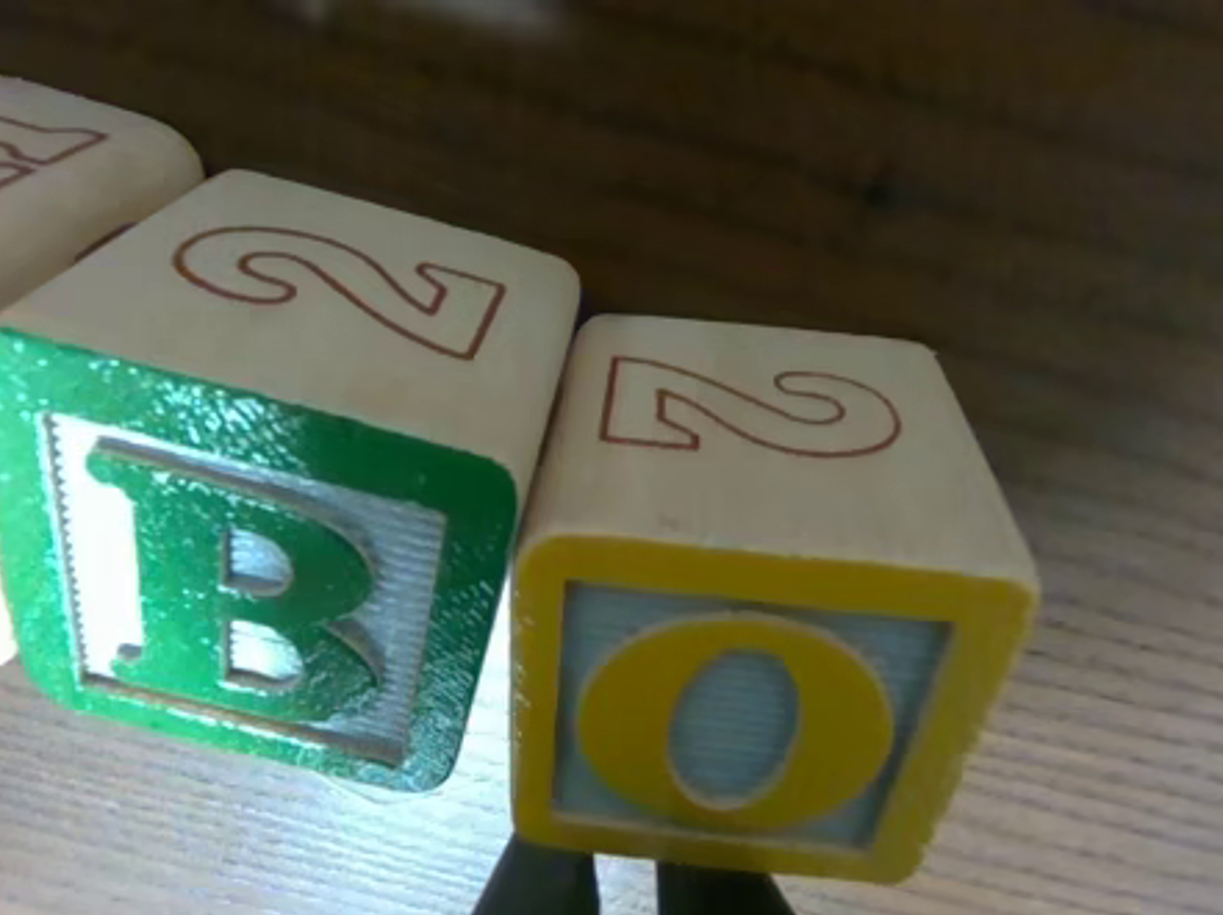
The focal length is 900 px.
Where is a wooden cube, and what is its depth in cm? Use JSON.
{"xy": [777, 591], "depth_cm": 5.0}
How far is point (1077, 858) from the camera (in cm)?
10.9
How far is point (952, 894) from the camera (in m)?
0.115
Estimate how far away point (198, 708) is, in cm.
6.1
